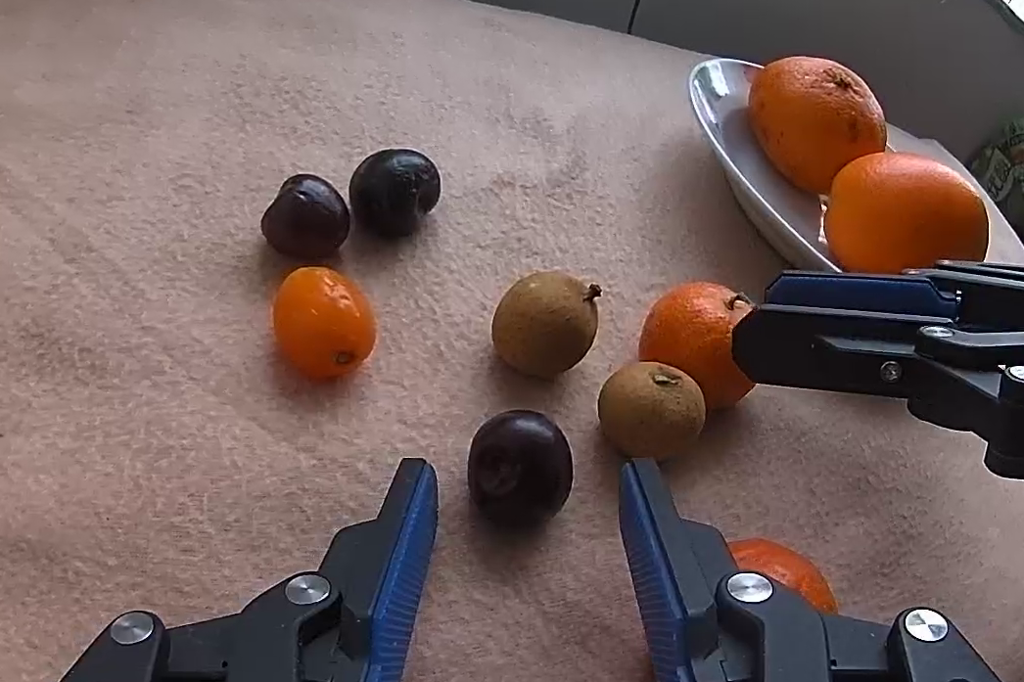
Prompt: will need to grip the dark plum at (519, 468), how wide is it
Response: approximately 2.2 cm

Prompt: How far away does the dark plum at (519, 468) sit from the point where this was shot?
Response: approximately 12.1 cm

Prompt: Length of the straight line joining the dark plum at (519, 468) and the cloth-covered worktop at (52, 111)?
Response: approximately 20.4 cm

